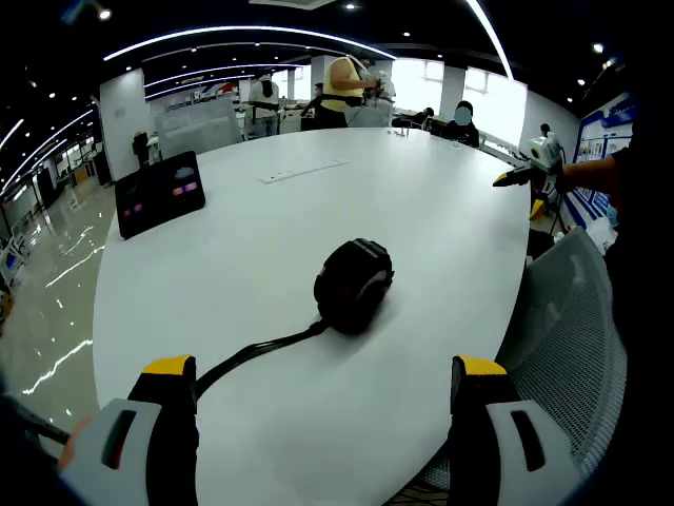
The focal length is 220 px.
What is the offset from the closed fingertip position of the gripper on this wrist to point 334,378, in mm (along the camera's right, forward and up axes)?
(-1, 80, -61)

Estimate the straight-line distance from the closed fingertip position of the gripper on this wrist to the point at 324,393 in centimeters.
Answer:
9.8

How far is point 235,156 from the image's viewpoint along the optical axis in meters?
0.76

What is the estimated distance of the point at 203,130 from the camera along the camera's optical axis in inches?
35.05

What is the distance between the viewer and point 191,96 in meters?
4.03

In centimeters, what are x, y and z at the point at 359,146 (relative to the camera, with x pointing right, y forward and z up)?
(12.4, 90.1, 49.7)

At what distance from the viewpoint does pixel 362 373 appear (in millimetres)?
201

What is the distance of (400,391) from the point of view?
19.0 centimetres

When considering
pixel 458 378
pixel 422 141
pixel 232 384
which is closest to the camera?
pixel 458 378

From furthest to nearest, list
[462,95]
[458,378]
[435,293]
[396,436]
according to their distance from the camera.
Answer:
[462,95] > [435,293] > [396,436] > [458,378]

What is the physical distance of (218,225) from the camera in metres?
0.39

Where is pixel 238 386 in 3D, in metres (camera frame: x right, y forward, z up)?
(-0.092, 0.179, -0.127)

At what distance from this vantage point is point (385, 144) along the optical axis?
3.200ft

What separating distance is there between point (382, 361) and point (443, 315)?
0.357ft

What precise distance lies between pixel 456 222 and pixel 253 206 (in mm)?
448

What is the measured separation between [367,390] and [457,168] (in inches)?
37.78

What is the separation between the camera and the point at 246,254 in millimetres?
328

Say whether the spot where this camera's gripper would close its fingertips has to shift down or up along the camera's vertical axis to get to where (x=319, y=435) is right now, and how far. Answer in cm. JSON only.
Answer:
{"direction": "down", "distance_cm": 10.4}

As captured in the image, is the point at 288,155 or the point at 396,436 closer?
the point at 396,436

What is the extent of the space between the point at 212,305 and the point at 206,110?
3.791 feet

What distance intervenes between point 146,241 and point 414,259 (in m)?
0.52

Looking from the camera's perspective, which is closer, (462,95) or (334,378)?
(334,378)

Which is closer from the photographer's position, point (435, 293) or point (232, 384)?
point (232, 384)

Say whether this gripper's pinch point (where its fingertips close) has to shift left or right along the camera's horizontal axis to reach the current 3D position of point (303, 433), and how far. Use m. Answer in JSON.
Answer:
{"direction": "left", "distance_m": 0.029}

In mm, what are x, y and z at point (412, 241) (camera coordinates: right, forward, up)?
(142, 374, 27)

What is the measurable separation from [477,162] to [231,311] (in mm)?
1382

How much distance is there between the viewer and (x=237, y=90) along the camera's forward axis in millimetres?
4617
